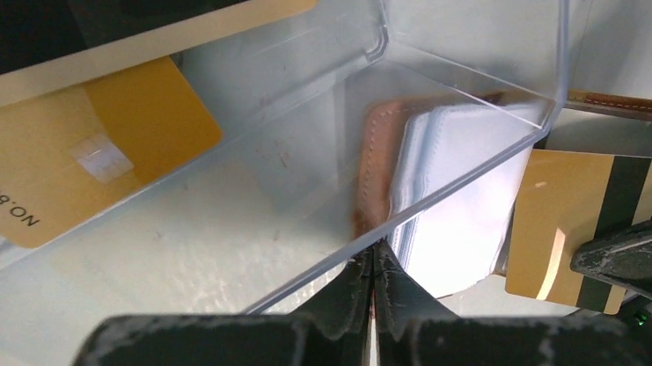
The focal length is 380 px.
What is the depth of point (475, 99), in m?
0.14
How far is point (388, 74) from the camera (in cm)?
12.1
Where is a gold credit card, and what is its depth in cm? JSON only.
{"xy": [99, 136], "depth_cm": 8.7}
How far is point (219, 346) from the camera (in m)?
0.03
